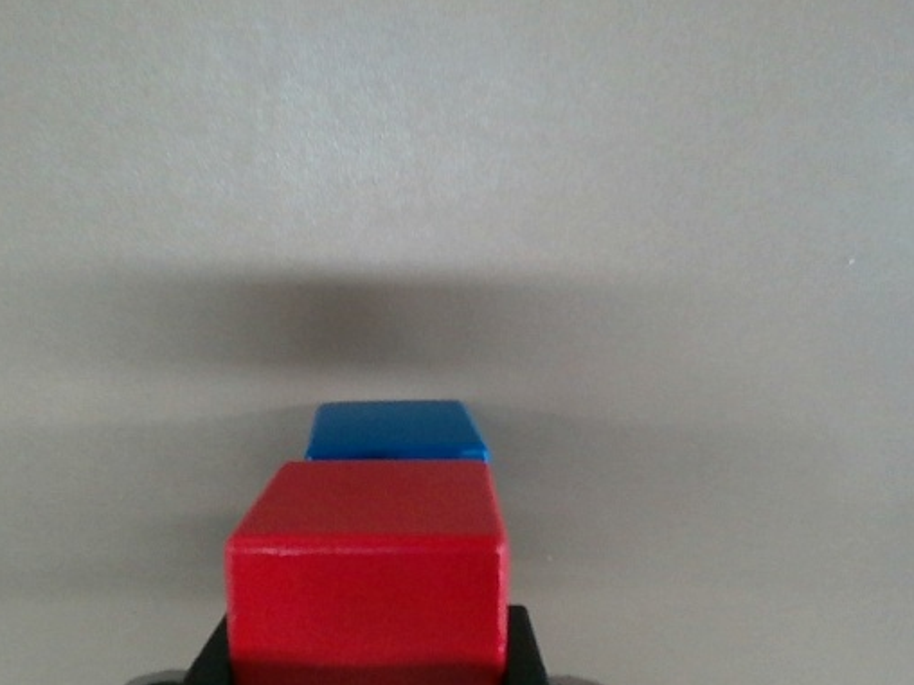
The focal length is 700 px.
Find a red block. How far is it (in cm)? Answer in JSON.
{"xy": [366, 569], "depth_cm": 12.2}
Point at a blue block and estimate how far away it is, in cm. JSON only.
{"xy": [398, 428], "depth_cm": 20.3}
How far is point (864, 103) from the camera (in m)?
0.220
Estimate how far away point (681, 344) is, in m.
0.234
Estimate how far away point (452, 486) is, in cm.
15.1
